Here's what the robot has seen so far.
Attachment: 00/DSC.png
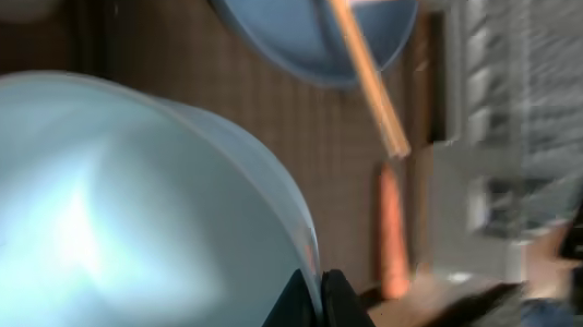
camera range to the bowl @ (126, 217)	14 centimetres
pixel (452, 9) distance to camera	35 centimetres
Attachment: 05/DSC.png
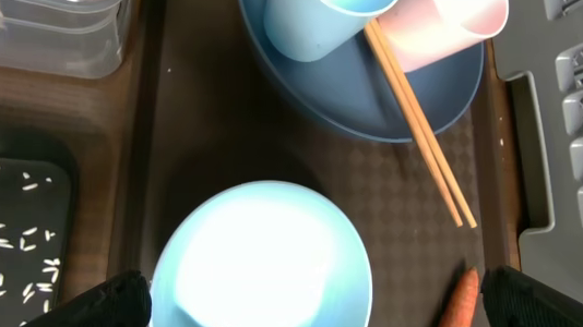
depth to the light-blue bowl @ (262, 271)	23 centimetres
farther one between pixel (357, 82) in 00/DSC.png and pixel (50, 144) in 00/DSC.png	pixel (357, 82) in 00/DSC.png
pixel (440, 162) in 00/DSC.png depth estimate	39 centimetres
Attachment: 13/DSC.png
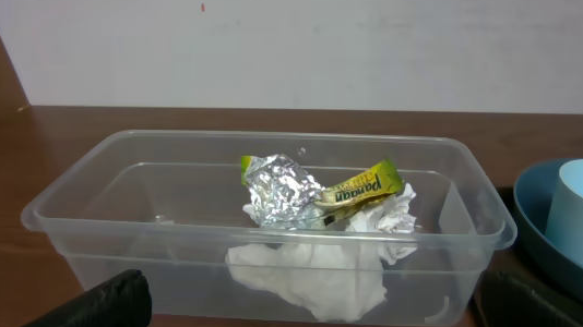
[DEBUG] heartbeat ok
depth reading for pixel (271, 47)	56 centimetres
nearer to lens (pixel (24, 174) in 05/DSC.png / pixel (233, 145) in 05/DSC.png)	pixel (24, 174) in 05/DSC.png
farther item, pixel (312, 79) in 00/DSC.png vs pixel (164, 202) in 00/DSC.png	pixel (312, 79) in 00/DSC.png
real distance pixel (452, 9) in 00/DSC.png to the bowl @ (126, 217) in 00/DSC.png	36 centimetres
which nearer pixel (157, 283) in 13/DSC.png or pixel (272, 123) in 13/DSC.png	pixel (157, 283) in 13/DSC.png
